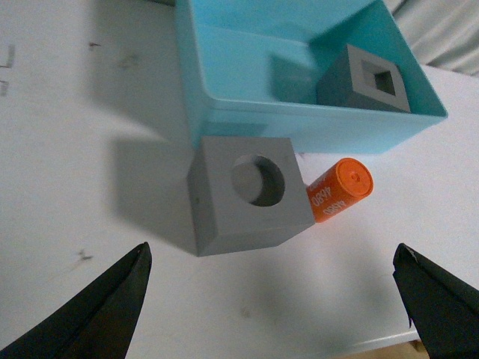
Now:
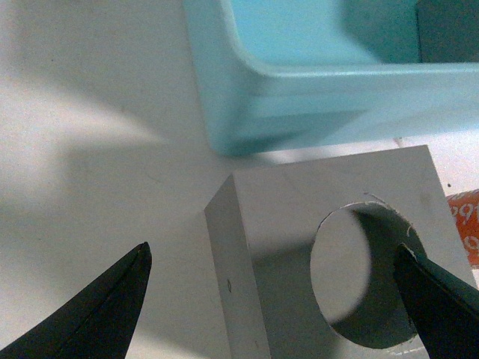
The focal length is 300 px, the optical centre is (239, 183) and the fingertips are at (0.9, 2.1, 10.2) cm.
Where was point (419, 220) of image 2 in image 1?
[281, 164]
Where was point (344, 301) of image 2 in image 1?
[251, 196]
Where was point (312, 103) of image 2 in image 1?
[240, 116]
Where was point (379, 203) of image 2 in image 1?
[263, 156]
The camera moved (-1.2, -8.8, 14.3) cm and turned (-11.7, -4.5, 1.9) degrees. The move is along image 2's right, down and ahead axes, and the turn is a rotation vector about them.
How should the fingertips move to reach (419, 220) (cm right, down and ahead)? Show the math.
Match in image 1: (281, 164)
Lens distortion: small
Without the rotation = (281, 164) rotated by (11.7, 4.5, -1.9) degrees = (306, 98)
Disparity in y = 98 - 220 = -122 px
Pixels from centre = 98 - 183 = -85 px
Depth = (focal length * move down - pixels from centre * move ahead) / disparity = (300 * (-8.8) - (-85) * 14.3) / (-122) = (-2640 - (-1215.5)) / (-122) = -1424.5 / (-122) = 11.7 cm
Right of the camera = (x - centre x) * depth / focal length = (419 - 239) * 11.7 / 300 = 7.0 cm
Down from the camera = (y - centre y) * depth / focal length = (220 - 183) * 11.7 / 300 = 1.4 cm
Offset = (right, down, depth) - fingertips = (7.0, 1.4, 11.7) - (0.9, 2.1, 10.2) = (6.1, -0.7, 1.5) cm
Between the fingers? no
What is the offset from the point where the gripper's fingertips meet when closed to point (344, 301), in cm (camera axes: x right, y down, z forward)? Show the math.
Match in image 1: (251, 196)
Lens distortion: small
Without the rotation = (251, 196) rotated by (11.7, 4.5, -1.9) degrees = (274, 133)
Disparity in y = 133 - 301 = -168 px
Pixels from centre = 133 - 183 = -50 px
Depth = (focal length * move down - pixels from centre * move ahead) / disparity = (300 * (-8.8) - (-50) * 14.3) / (-168) = (-2640 - (-715)) / (-168) = -1925 / (-168) = 11.5 cm
Right of the camera = (x - centre x) * depth / focal length = (344 - 239) * 11.5 / 300 = 4.0 cm
Down from the camera = (y - centre y) * depth / focal length = (301 - 183) * 11.5 / 300 = 4.5 cm
Offset = (right, down, depth) - fingertips = (4.0, 4.5, 11.5) - (0.9, 2.1, 10.2) = (3.1, 2.4, 1.3) cm
Between the fingers? no
